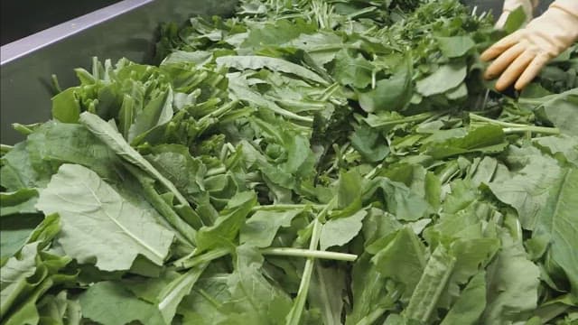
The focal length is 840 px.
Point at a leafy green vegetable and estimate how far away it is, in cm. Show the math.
Location: (102, 222)
Opposite edges: (48, 184), (162, 262)
Size in the image = √((162 - 48)² + (262 - 184)²) = 138 px
Real size ≈ 14.7 cm
Distance from the camera = focal length · real size / size in the image = 840 · 14.7 / 138 = 89.5 cm
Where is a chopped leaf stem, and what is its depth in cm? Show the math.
Location: (309, 254)
Opposite edges: (261, 250), (357, 257)
Size in the image = √((357 - 261)² + (257 - 250)²) = 96 px
Real size ≈ 10.7 cm
Distance from the camera = focal length · real size / size in the image = 840 · 10.7 / 96 = 93.6 cm
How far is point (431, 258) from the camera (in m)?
0.884
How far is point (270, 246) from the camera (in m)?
0.941
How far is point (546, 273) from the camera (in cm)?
94.9
